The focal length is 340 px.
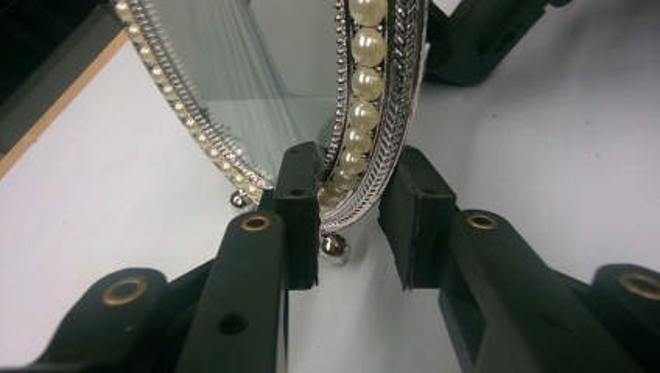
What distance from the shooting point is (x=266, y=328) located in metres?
0.05

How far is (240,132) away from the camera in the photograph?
152 mm

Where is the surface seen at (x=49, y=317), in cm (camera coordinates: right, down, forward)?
(-14.9, 7.0, 17.8)

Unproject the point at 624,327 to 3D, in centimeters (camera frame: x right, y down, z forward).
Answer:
(4.9, 2.4, 5.6)

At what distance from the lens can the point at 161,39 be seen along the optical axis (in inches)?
5.34

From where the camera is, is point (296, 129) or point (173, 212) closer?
point (296, 129)

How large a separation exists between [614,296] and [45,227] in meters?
0.29

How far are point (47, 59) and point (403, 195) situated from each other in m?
1.96

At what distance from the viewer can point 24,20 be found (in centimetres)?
140.6

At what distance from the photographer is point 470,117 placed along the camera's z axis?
14.7 cm

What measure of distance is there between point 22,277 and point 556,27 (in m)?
0.32

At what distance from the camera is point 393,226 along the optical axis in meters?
0.10

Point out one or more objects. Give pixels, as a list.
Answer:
- oval mirror [257, 70]

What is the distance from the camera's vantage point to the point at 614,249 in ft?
0.34

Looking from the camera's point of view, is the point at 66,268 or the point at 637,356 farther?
the point at 66,268

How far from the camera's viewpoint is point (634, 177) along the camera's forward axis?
0.11m

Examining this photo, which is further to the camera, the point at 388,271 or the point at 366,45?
the point at 388,271

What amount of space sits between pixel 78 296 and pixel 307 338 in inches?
5.38
